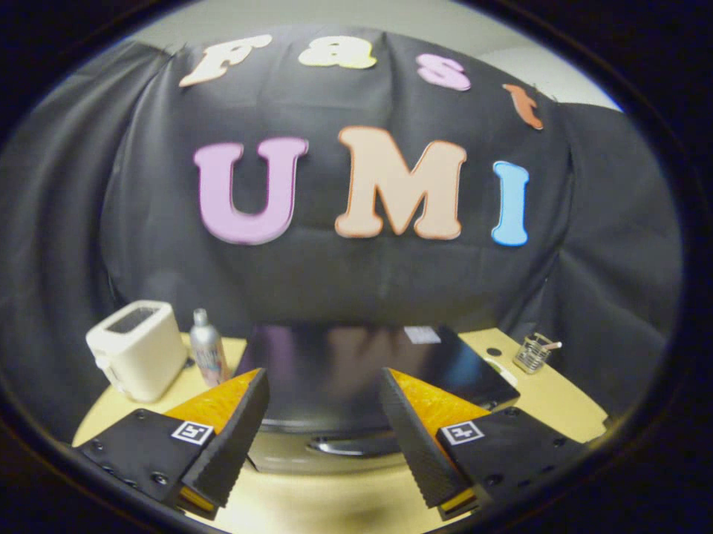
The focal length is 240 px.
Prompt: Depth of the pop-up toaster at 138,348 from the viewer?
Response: The image puts the pop-up toaster at 138,348 at a depth of 25.8 cm.

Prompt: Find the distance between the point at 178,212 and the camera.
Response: From the lens, the point at 178,212 is about 50.5 cm away.

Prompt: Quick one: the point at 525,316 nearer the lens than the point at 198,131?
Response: no

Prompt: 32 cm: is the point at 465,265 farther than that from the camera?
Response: yes

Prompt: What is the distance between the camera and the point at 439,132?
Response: Judging by eye, the point at 439,132 is 53.9 cm from the camera.

